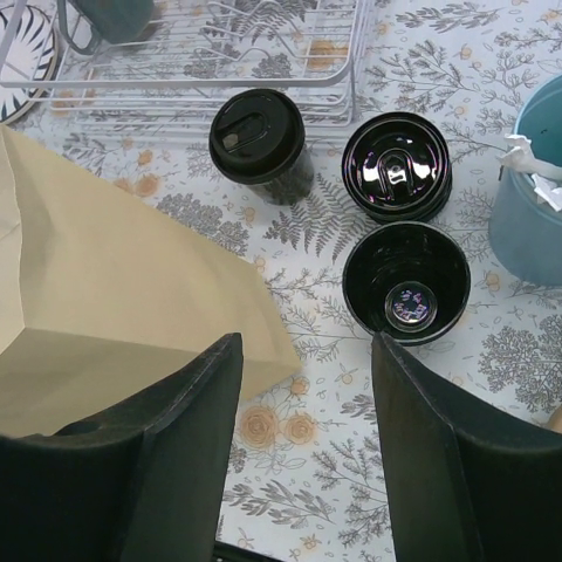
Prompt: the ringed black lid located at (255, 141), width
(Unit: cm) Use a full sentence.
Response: Measured across, the ringed black lid located at (255, 141) comes to 9 centimetres.

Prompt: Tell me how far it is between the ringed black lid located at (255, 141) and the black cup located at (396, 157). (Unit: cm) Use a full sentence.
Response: The actual distance between the ringed black lid located at (255, 141) and the black cup located at (396, 157) is close to 12 centimetres.

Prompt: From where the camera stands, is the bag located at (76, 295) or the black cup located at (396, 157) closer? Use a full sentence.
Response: The nearer to the camera, of the bag located at (76, 295) and the black cup located at (396, 157), is the bag.

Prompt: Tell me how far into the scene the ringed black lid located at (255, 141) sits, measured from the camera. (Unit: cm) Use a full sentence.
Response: The depth at the ringed black lid located at (255, 141) is 39 centimetres.

